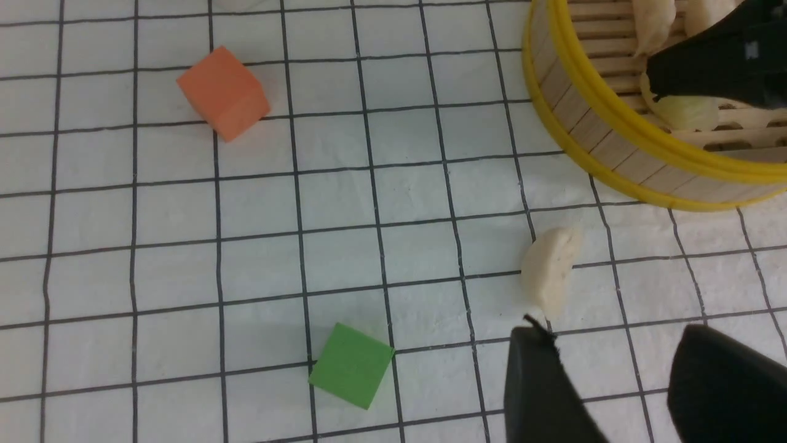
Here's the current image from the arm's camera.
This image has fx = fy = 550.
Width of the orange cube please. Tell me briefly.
The physical width of the orange cube comes out to 1.6 inches.

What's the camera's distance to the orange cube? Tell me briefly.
From the viewpoint of this photo, the orange cube is 13.0 inches away.

